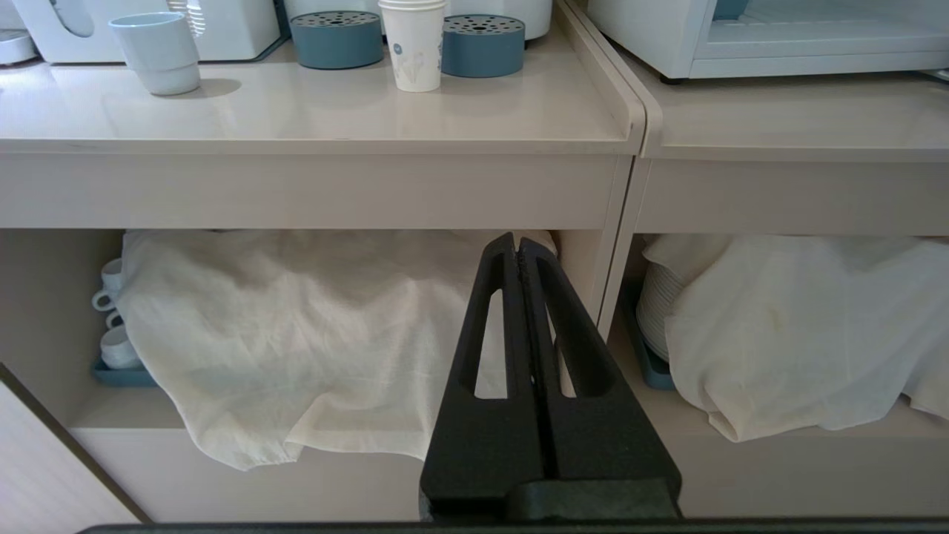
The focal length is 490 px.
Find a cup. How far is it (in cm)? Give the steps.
Position in the image: (153, 34)
Endpoints: (127, 64), (193, 40)
Size in pixels = sqrt((193 - 127)^2 + (64 - 40)^2) = 70 px
Actual size: about 7.4 cm
Distance = focal length * actual size / size in pixels = 490 * 7.4 / 70 = 51.8 cm
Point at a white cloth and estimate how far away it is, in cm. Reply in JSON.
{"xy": [294, 325], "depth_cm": 74.7}
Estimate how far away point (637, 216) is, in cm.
51.3
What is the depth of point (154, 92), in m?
0.55
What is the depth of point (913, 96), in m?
0.56
